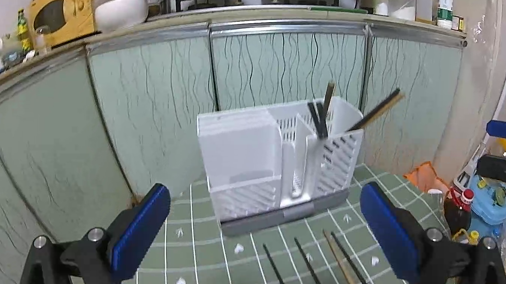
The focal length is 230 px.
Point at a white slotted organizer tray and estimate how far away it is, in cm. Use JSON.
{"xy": [265, 156], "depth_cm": 31.7}
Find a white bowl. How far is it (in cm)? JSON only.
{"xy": [127, 10], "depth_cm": 54.9}
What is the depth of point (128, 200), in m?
0.844
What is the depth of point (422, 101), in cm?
67.2
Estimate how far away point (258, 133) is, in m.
0.303
